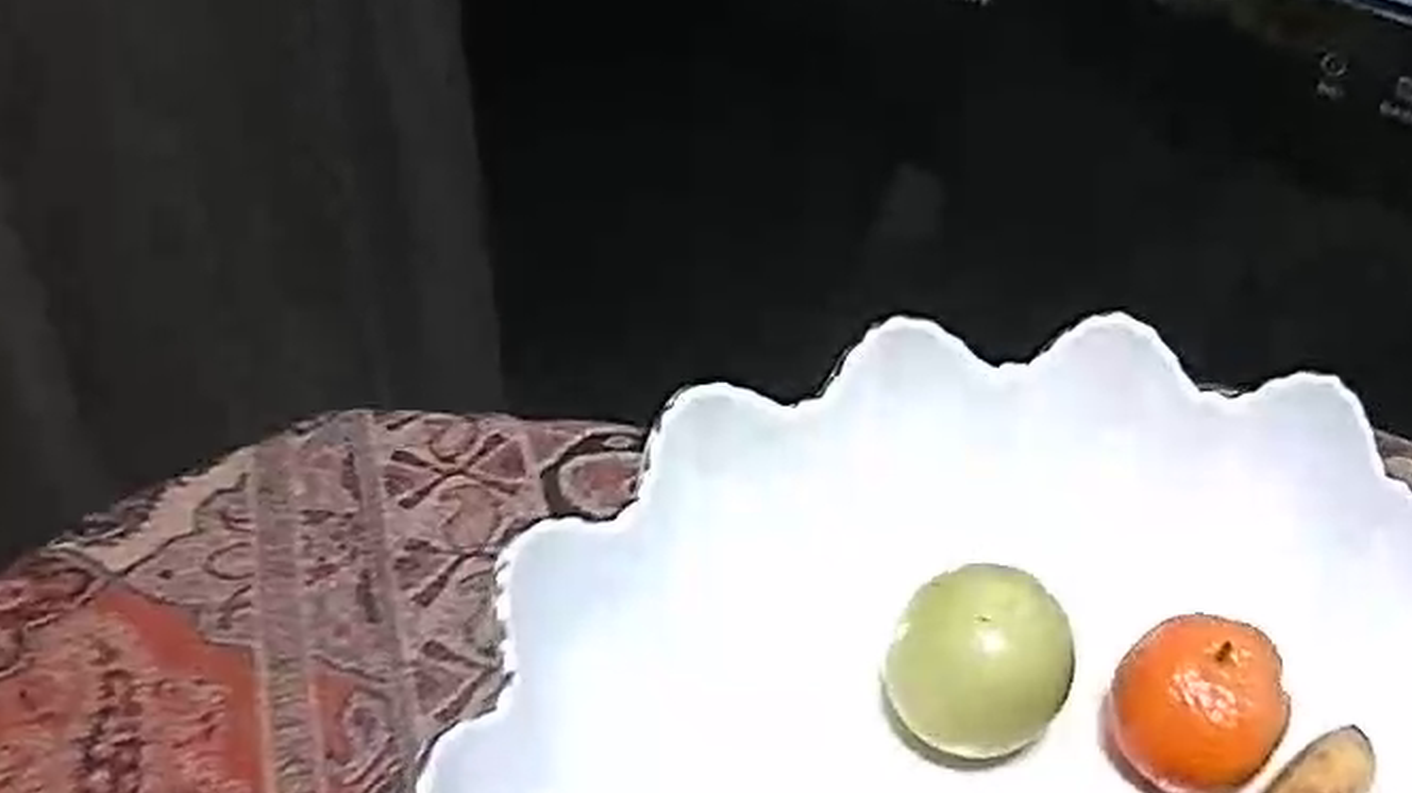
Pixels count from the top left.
[INFO] the green fruit near x=983, y=638 real width: 0.05 m
[INFO] camera depth of the white bowl near x=687, y=704: 0.32 m
[INFO] distance from camera to the green fruit near x=983, y=638: 0.31 m
